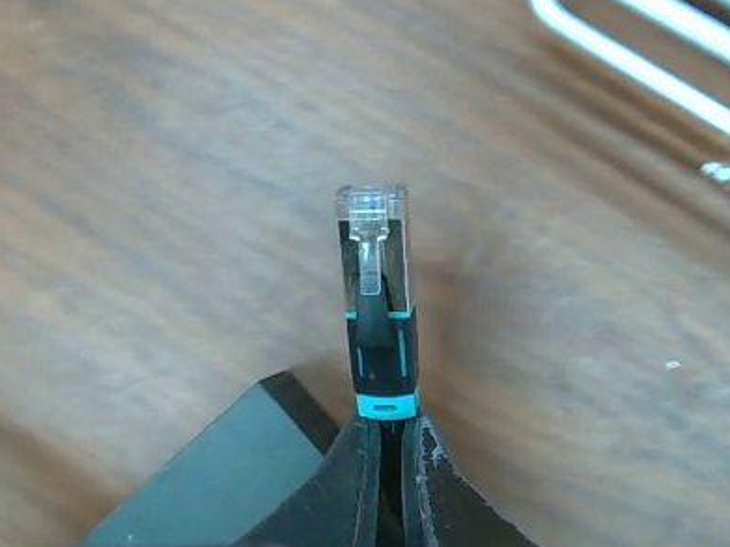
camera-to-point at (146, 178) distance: 180 millimetres
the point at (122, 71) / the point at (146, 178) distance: 26 millimetres
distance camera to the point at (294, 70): 176 millimetres
